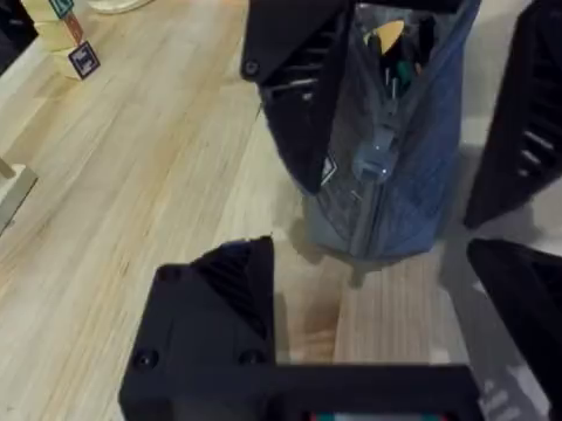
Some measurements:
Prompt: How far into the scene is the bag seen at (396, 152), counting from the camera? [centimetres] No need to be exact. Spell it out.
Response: twenty-one centimetres

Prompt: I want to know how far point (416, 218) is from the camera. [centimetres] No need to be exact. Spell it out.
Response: twenty-four centimetres

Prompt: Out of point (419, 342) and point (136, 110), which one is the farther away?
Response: point (136, 110)

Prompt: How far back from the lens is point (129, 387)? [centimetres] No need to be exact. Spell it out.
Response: twelve centimetres

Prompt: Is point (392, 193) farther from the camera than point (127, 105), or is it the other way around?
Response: point (127, 105)

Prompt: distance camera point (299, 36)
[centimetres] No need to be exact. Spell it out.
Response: eighteen centimetres

